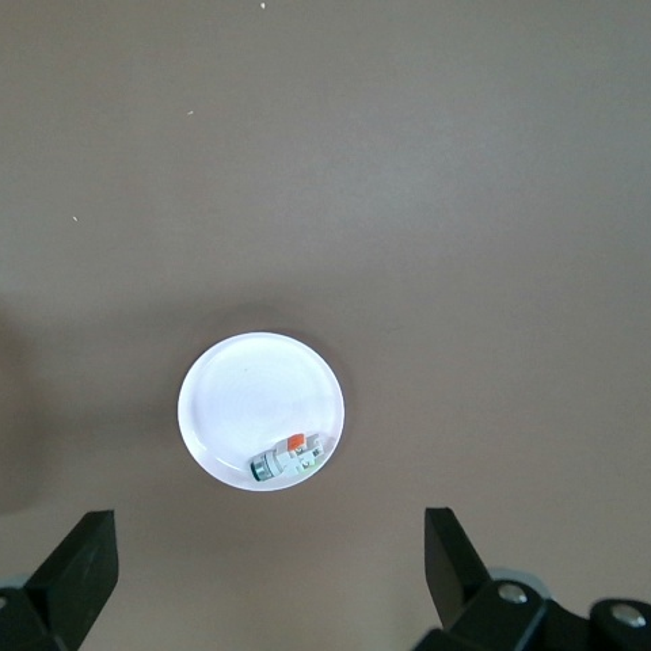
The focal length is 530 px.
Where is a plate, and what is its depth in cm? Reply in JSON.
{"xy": [258, 389], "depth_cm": 59.3}
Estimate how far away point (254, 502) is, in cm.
61.9
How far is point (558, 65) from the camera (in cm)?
54.0
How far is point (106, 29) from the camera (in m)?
0.531
